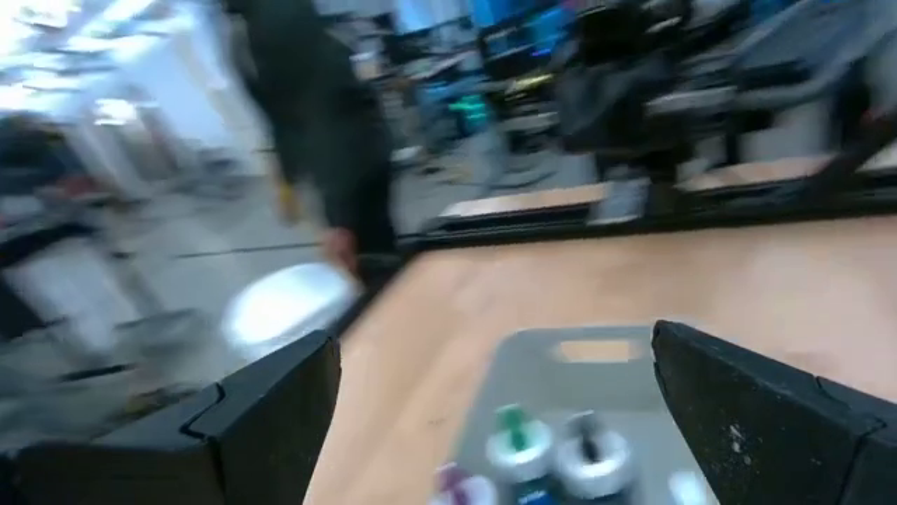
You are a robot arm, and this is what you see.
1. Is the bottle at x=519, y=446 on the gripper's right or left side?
right
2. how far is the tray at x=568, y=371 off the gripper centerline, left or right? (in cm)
right by 7.9
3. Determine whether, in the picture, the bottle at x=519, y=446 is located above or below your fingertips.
below
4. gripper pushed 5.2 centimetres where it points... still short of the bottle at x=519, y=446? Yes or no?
yes
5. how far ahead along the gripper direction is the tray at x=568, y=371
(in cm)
20.3
